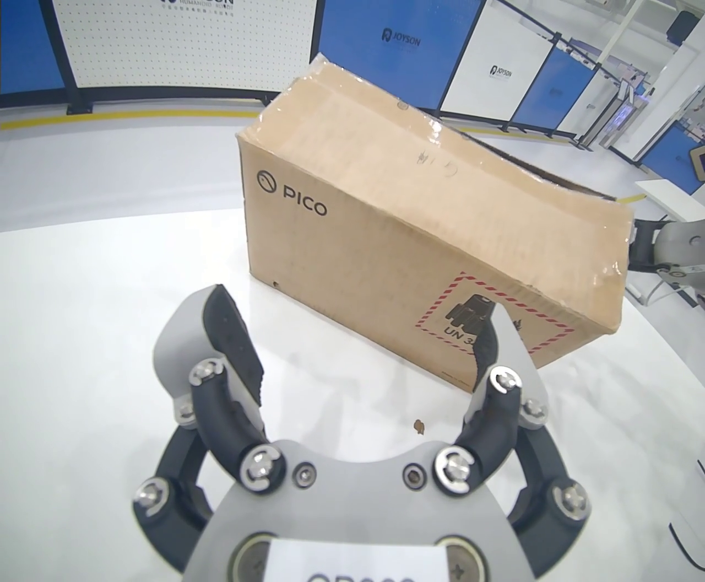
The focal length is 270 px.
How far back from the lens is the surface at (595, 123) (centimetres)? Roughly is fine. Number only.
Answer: 390
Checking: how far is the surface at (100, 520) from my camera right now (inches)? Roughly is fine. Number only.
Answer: 6
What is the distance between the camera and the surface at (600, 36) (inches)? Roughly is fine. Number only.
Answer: 129
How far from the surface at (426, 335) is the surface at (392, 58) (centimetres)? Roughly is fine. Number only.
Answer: 269
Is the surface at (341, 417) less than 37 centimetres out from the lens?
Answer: yes
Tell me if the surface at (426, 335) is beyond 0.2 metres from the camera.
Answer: yes
